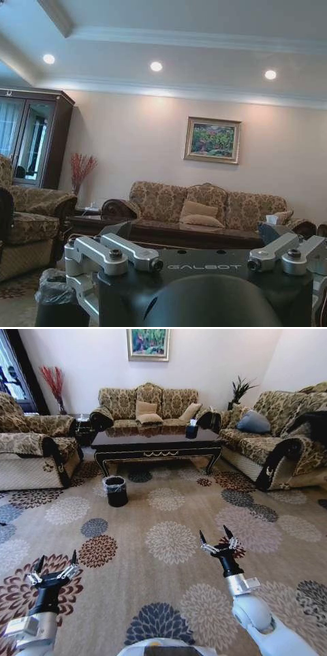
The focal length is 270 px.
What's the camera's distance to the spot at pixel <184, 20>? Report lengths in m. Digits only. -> 2.93
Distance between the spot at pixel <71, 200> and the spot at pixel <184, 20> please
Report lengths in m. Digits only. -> 2.24
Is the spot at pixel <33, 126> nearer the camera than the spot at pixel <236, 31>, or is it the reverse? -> spot at pixel <236, 31>
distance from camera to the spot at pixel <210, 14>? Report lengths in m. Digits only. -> 2.78
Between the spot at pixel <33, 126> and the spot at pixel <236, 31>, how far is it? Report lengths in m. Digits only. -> 3.00
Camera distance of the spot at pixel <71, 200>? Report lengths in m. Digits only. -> 2.55
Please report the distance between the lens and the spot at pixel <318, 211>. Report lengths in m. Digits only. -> 3.55
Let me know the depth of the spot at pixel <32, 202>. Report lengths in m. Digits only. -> 2.45
